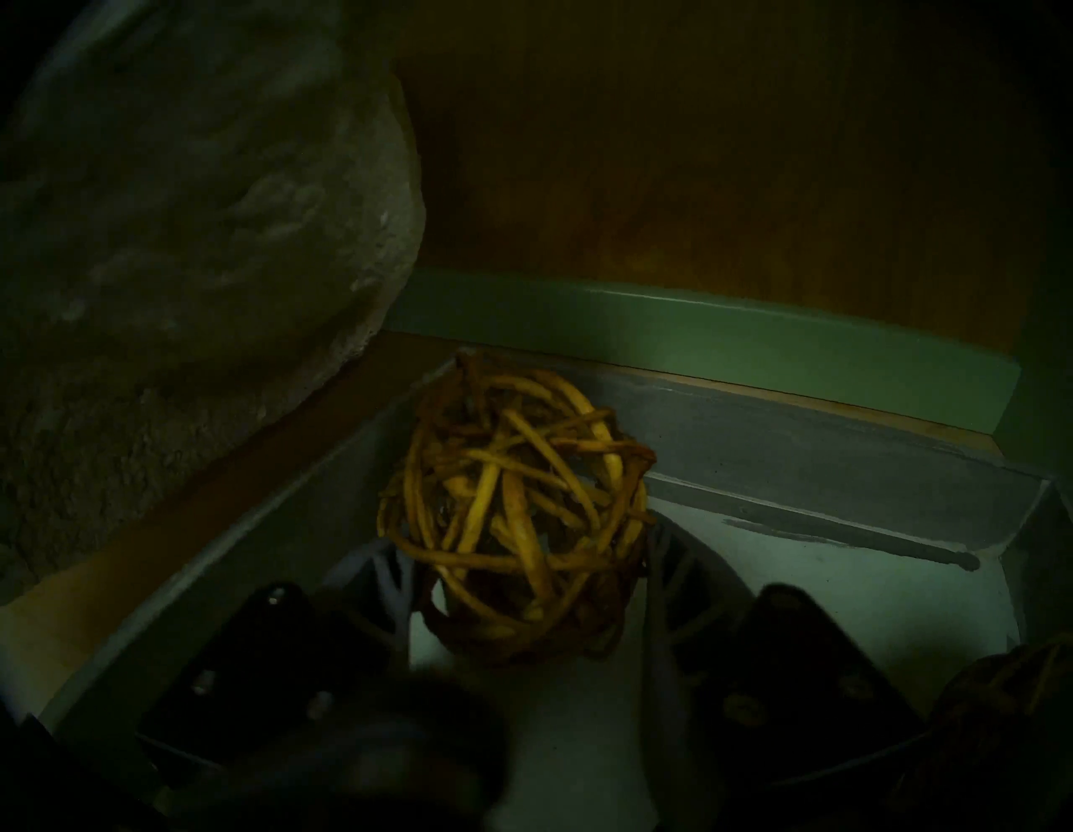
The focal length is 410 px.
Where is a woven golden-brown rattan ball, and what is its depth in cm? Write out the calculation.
Pixel: (516, 492)
Opposite edges: (470, 656), (563, 378)
Apparent span = √((563 - 470)² + (656 - 378)²) = 293 px
Actual span ≈ 7.4 cm
Distance = focal length × actual span / apparent span = 410 × 7.4 / 293 = 10.4 cm
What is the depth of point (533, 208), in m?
0.264
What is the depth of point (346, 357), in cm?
19.5
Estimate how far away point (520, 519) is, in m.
0.093
